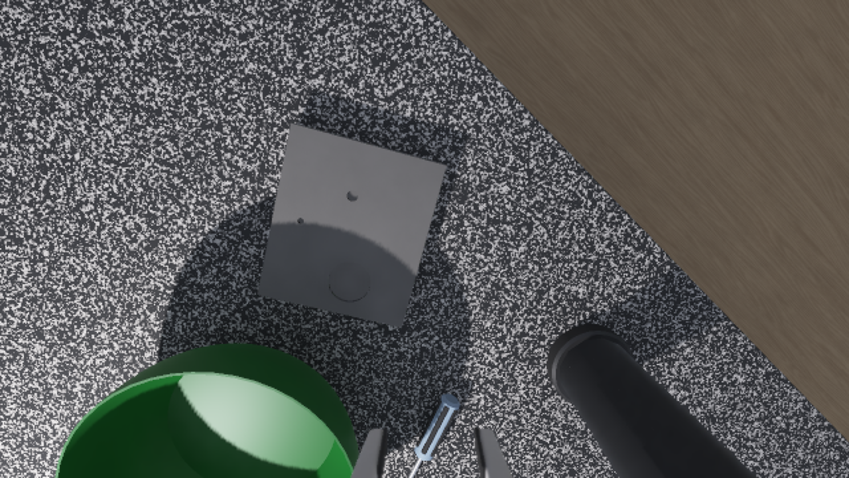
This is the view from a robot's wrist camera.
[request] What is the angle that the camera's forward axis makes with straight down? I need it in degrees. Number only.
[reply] 13
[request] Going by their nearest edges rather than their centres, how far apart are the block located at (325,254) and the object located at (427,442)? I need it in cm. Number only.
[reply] 9.7
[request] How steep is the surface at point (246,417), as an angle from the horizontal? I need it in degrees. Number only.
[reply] 0
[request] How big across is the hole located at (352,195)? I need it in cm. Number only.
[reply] 1.0
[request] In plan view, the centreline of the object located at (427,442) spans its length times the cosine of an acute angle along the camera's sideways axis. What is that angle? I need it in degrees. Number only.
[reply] 65
